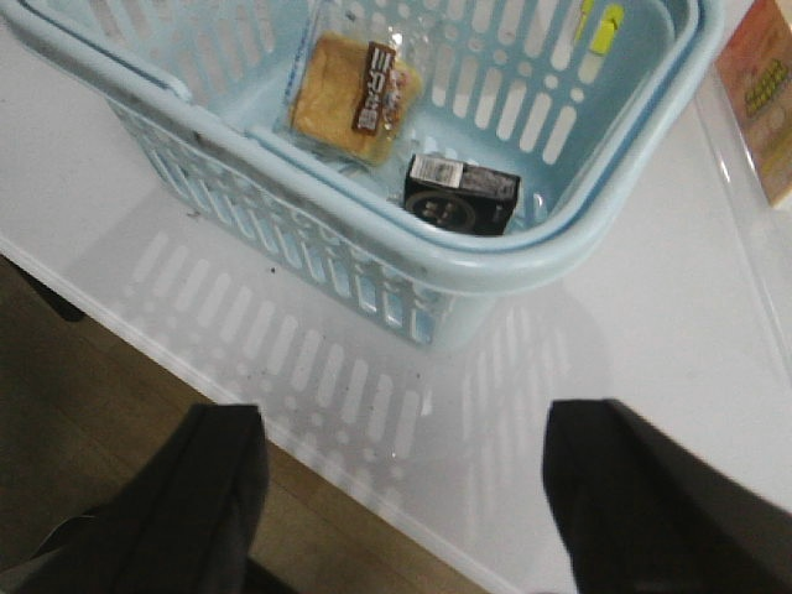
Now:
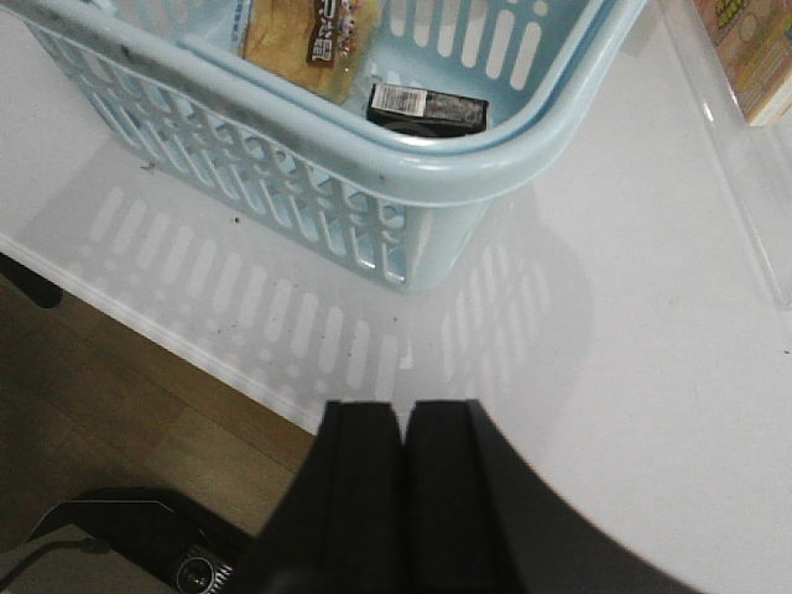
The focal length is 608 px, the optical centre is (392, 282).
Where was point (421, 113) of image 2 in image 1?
[456, 184]
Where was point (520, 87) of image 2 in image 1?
[552, 162]
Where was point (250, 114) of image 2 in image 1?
[306, 202]
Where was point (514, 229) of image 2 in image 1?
[537, 295]
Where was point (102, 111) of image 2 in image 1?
[156, 163]
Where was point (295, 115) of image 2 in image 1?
[348, 207]
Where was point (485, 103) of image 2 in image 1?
[518, 178]
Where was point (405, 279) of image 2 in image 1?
[431, 339]
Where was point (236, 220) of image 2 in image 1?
[272, 270]
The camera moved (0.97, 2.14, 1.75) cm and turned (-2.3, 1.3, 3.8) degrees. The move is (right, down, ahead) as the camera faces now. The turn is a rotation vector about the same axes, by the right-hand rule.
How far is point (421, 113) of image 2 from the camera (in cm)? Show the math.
Same point in image 1: (456, 184)
Lens distortion: small
Corrected for the turn = (456, 184) rotated by (2.3, -1.3, -3.8) degrees = (435, 155)
Shift in y = 155 − 113 = 42 px
Pixels from centre = 155 − 282 = -127 px
Depth = (focal length × move down − pixels from centre × move ahead) ÷ shift = (608 × 2.14 − (-127) × 1.75) ÷ 42 = (1301.12 − (-222.25)) ÷ 42 = 1523.37 ÷ 42 = 36.3 cm
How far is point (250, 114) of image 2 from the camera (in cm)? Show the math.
Same point in image 1: (306, 202)
Lens distortion: small
Corrected for the turn = (306, 202) rotated by (2.3, -1.3, -3.8) degrees = (285, 183)
Shift in y = 183 − 114 = 69 px
Pixels from centre = 183 − 282 = -99 px
Depth = (focal length × move down − pixels from centre × move ahead) ÷ shift = (608 × 2.14 − (-99) × 1.75) ÷ 69 = (1301.12 − (-173.25)) ÷ 69 = 1474.37 ÷ 69 = 21.4 cm
